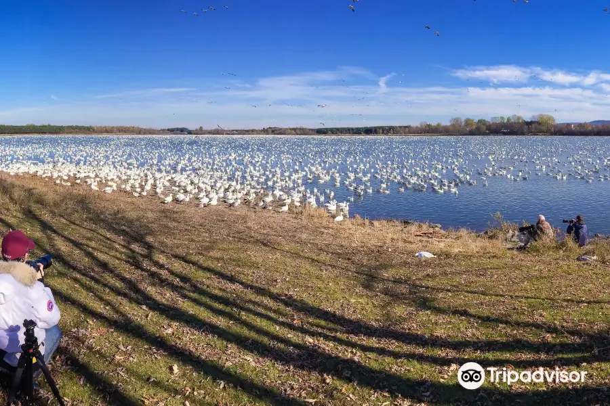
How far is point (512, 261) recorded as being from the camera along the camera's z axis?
1366 cm

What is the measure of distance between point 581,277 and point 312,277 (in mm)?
7067

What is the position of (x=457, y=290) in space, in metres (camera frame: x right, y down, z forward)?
(3.66, 2.11, 10.75)

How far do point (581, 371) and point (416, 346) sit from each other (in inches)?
95.8

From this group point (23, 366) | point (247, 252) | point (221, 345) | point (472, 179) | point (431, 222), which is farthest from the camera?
point (472, 179)

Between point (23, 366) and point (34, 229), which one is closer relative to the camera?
point (23, 366)

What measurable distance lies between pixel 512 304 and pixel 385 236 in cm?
893

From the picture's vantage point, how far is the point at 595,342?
764cm

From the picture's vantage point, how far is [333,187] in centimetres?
3891

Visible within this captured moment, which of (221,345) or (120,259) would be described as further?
(120,259)

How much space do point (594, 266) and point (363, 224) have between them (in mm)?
11342

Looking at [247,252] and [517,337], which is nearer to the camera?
[517,337]

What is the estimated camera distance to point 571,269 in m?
12.6

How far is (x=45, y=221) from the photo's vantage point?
1612 centimetres

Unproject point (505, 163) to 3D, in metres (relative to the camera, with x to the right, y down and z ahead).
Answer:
(26.44, -5.22, 58.75)

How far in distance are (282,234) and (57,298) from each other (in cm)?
937

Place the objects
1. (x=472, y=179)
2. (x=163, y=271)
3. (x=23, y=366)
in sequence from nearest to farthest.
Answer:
(x=23, y=366) < (x=163, y=271) < (x=472, y=179)

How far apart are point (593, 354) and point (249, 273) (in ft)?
24.5

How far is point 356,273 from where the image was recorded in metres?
12.1

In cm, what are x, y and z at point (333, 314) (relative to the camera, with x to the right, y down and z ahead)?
(57, 226, 906)

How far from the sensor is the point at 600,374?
6.58m

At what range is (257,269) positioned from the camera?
11.8 meters

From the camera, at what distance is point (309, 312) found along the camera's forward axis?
909cm
